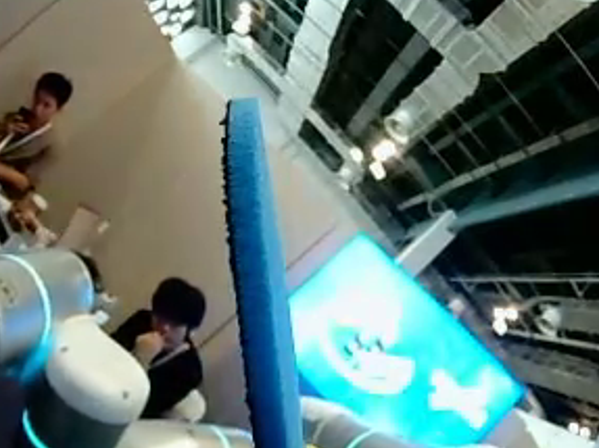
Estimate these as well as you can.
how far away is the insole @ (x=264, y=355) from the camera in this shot 7.6 cm.
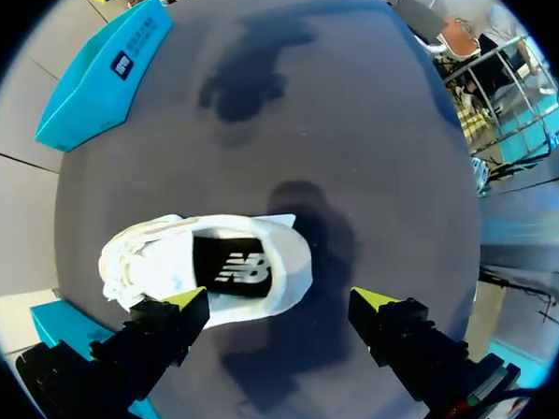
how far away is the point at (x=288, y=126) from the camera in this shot 24.2 cm.
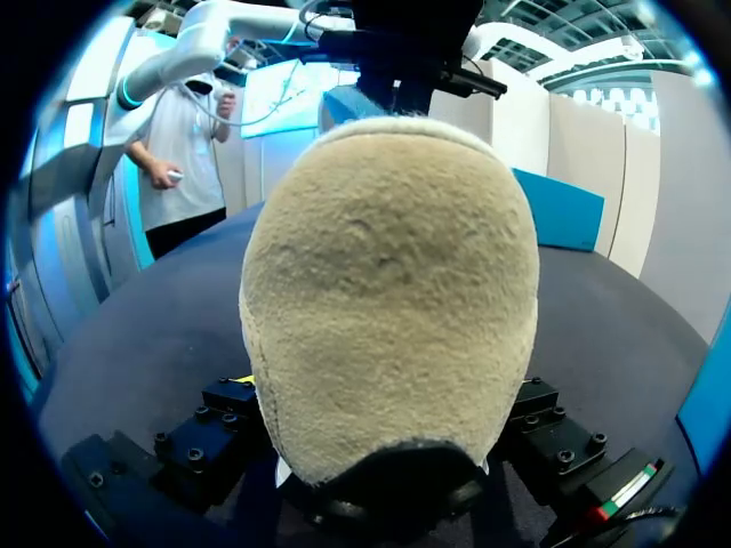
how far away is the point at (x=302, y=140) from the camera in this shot 158.7 cm.
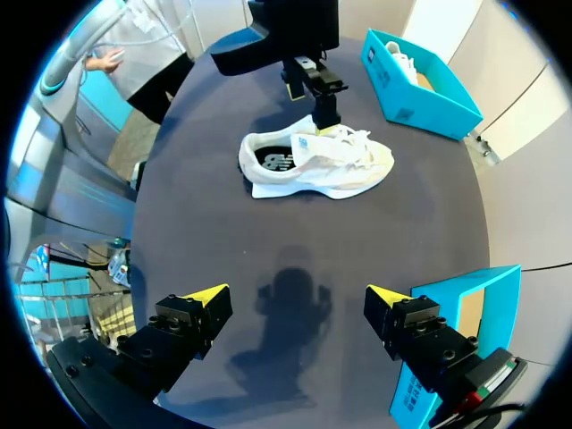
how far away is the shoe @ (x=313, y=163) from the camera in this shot 26.1 cm.
